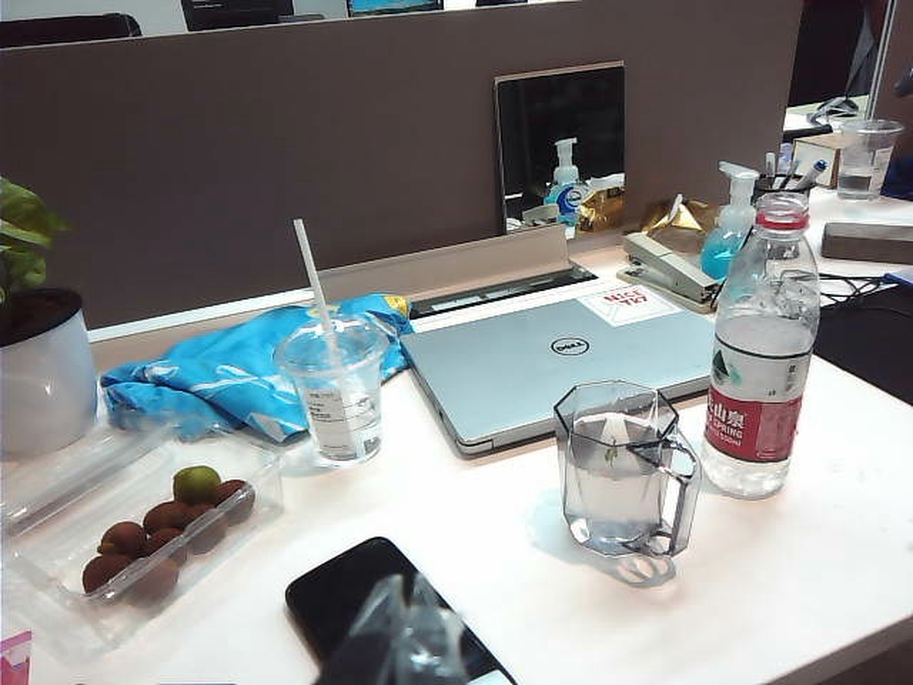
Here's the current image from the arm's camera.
The arm sets a ruler down so it separates the silver laptop from the bottle at (768, 303). Which side of the ruler is the silver laptop on in the image, right or left?
left

If objects were handed over in order from the top of the image to the bottom, which of the stapler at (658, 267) or the silver laptop would be handed over first?
the stapler

If the camera wanted to lean toward the stapler, which way would it lean, right or left?
right

If a radar at the camera scanned the scene, which of the bottle at (768, 303) or the stapler would give the shorter echo delay?
the bottle

If the camera may only move in a straight line, which of the bottle at (768, 303) or the stapler is the shorter trip to bump?
the bottle

Going left to right through the image, is the silver laptop the first of the stapler and the silver laptop you would count?
yes

